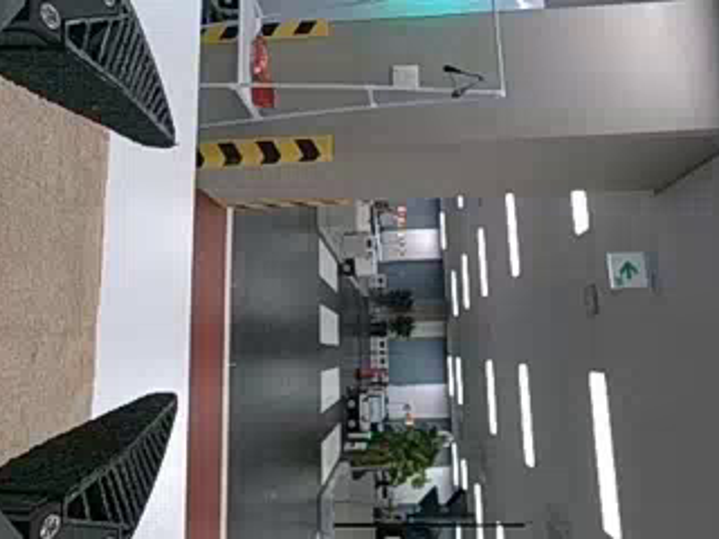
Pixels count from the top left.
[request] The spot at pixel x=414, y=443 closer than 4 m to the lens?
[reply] No
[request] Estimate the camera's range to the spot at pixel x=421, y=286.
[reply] Around 12.71 m
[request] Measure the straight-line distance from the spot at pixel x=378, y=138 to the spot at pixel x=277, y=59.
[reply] Around 0.66 m
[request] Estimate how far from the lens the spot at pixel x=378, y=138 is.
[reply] Around 2.27 m
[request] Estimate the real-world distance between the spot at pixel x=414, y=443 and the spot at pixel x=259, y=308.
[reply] Around 6.41 m
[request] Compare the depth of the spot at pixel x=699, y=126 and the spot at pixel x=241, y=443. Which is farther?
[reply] The spot at pixel x=241, y=443
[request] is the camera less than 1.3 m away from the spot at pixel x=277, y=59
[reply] No
